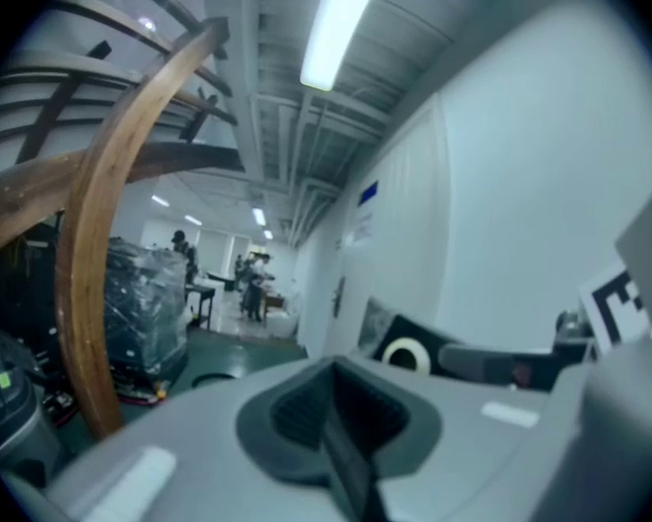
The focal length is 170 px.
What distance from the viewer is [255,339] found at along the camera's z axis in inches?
97.86

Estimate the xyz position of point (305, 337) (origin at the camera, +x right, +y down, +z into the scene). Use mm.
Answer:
(-314, 1126, 2339)

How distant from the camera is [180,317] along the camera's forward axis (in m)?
1.14

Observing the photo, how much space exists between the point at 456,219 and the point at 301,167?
212.8 centimetres

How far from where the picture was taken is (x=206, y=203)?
3.46 meters

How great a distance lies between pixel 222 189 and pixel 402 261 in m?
3.71

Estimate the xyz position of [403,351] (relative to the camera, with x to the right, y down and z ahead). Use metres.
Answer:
(0.091, 0.106, 0.173)

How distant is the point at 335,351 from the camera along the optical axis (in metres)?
1.16

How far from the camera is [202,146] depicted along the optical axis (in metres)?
1.02

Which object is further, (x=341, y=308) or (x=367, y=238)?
(x=341, y=308)

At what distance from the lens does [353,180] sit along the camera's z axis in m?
1.64

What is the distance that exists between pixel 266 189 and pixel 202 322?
2.29 m

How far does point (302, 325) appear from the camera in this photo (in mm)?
2696

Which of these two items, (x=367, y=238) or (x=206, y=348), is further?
(x=206, y=348)

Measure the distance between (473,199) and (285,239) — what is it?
4.36 m

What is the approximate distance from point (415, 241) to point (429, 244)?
79 millimetres

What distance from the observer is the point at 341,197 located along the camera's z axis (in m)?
2.05

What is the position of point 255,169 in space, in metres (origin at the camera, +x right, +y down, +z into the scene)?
(-0.936, -1.223, 2.055)

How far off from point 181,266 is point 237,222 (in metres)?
3.14

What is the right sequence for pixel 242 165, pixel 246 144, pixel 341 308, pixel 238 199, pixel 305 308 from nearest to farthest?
1. pixel 341 308
2. pixel 246 144
3. pixel 242 165
4. pixel 305 308
5. pixel 238 199

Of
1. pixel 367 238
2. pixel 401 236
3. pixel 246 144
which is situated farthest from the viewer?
pixel 246 144

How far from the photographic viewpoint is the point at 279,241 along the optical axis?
181.21 inches

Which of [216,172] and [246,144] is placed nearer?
[246,144]
